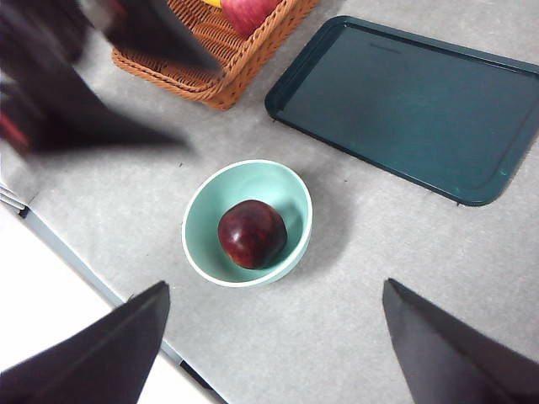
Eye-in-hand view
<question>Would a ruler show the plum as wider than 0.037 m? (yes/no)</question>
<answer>Yes.</answer>
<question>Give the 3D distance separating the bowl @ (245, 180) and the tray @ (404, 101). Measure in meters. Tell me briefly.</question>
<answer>Roughly 0.187 m in a straight line.</answer>
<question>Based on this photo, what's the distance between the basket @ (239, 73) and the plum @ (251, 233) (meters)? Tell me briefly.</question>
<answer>Estimated: 0.206 m.</answer>
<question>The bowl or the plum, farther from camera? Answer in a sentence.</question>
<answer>The bowl is further.</answer>
